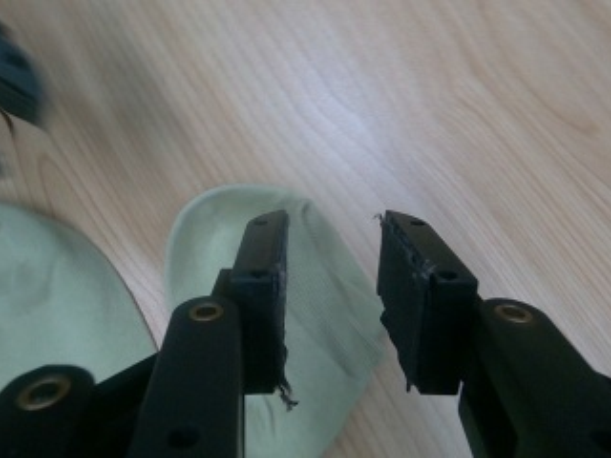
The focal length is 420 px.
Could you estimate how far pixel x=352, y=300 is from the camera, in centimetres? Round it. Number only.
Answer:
17
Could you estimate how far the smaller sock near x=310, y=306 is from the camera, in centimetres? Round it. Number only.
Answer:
17
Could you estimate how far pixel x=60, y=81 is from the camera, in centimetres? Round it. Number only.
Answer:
19
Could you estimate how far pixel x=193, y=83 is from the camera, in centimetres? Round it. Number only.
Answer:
19
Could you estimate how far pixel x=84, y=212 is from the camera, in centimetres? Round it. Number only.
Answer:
17
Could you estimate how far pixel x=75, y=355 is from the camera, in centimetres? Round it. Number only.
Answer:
16
